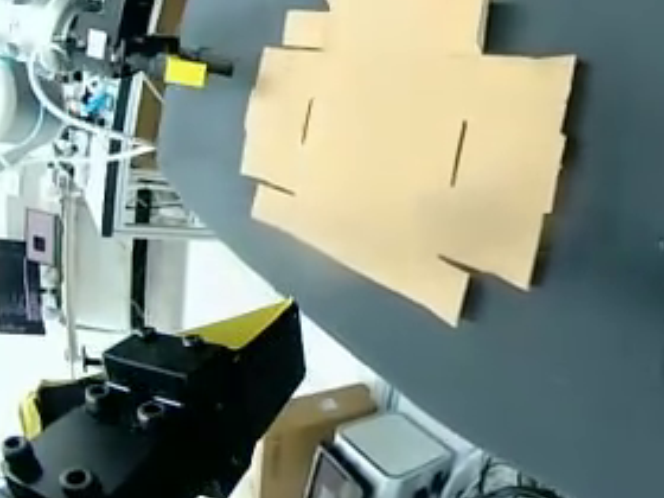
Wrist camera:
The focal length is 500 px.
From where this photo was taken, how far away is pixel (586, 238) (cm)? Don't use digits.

twenty-five centimetres

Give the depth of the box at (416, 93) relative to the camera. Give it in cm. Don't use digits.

thirty-five centimetres

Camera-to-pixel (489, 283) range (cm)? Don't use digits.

thirty-one centimetres

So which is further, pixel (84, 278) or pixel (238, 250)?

pixel (84, 278)

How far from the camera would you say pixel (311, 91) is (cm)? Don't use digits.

forty-six centimetres

